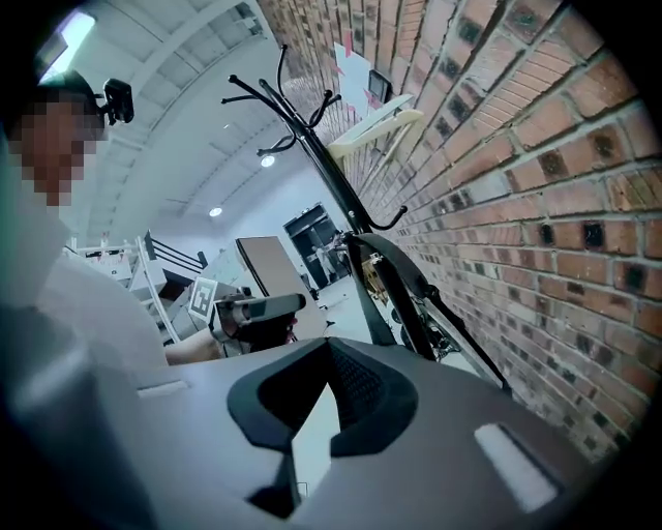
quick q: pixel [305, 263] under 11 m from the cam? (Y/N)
Y.

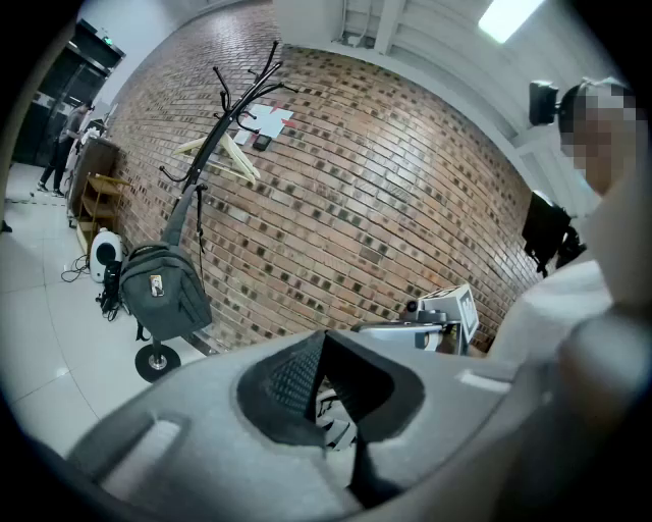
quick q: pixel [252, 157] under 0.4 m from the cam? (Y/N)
N.

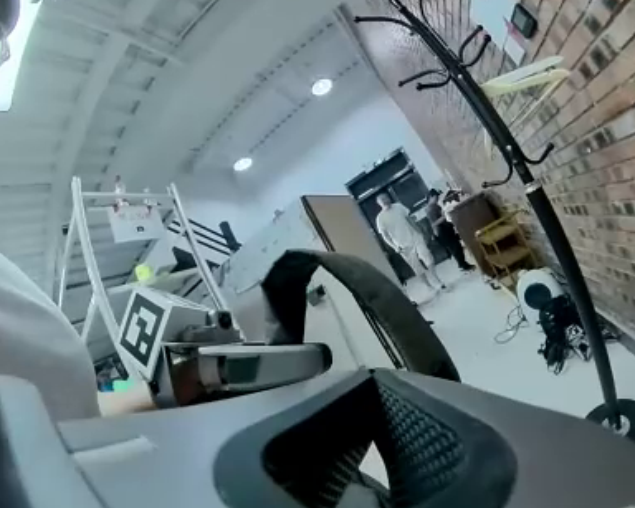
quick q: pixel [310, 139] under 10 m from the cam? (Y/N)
Y.

